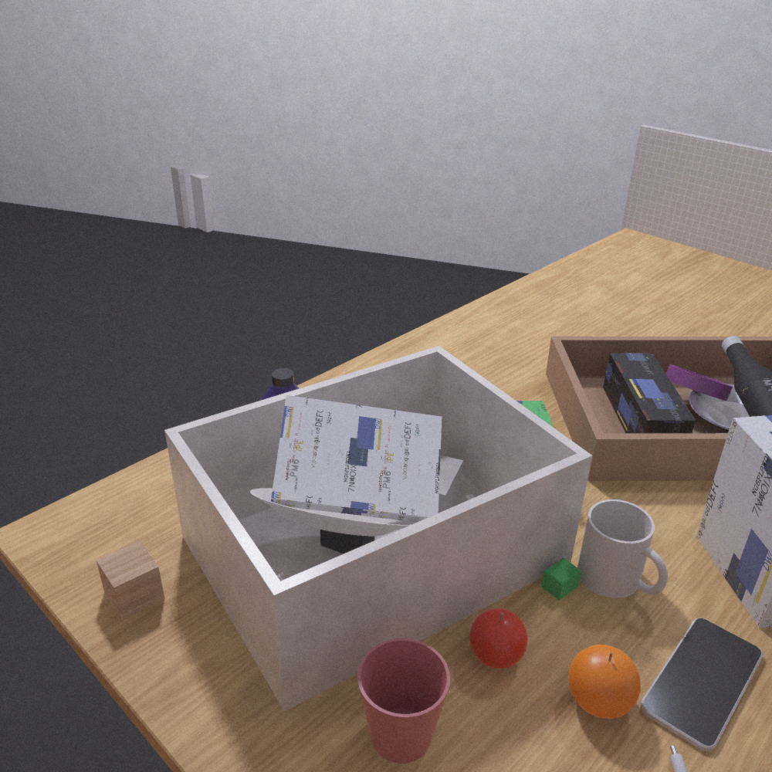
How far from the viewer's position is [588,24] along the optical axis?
111.46 inches

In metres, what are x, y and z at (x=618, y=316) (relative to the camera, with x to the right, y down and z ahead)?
(0.473, -0.142, 1.556)

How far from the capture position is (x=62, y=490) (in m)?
2.100

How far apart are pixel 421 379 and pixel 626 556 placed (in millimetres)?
367

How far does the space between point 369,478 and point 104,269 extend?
283.5 centimetres

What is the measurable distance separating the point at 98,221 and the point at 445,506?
11.119ft

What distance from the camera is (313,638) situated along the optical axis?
0.752 metres

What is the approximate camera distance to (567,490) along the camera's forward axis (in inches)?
34.73

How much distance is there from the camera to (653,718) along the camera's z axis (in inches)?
30.66

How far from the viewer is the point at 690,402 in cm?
124.6

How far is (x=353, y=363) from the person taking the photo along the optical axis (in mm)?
1379

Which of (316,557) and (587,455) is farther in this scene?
(316,557)

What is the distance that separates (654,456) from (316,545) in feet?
1.615

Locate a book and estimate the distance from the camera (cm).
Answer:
[358, 460], 87.7 cm

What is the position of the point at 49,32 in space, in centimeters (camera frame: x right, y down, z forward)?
(-154.2, -162.0, 350.2)

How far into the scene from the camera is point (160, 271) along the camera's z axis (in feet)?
10.996

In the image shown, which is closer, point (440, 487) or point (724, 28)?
point (440, 487)

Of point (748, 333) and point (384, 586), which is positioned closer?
point (384, 586)
